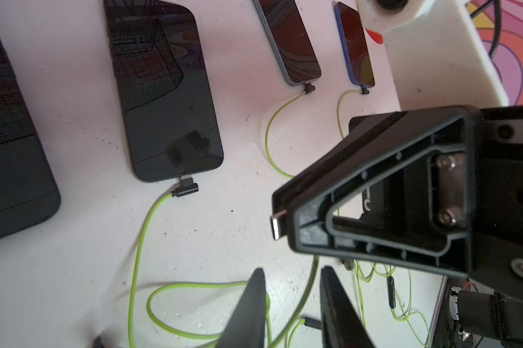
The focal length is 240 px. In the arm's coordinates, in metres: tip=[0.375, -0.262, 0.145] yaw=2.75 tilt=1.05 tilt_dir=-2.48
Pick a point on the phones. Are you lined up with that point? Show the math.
Phones: at (165, 90)
Going straight down, the gripper lands at: (183, 266)
Gap right in the image: about -0.038 m
Gap up in the image: about 0.128 m
Image right, in the arm's axes = (cos(yaw), sin(yaw)) = (cos(2.75), sin(2.75)) = (-0.924, 0.382)
Image up, in the arm's axes = (-sin(yaw), cos(yaw)) = (-0.382, -0.924)
Move = gap right * image right + gap up * image up = -0.038 * (-0.924, 0.382) + 0.128 * (-0.382, -0.924) = (-0.014, -0.133) m
New position = tip + move = (0.375, -0.262) + (-0.014, -0.133) = (0.361, -0.395) m
Distance to move = sqrt((-0.014)^2 + (-0.133)^2) = 0.134 m
Lined up (within 0.02 m)? 0.134 >= 0.02, so no
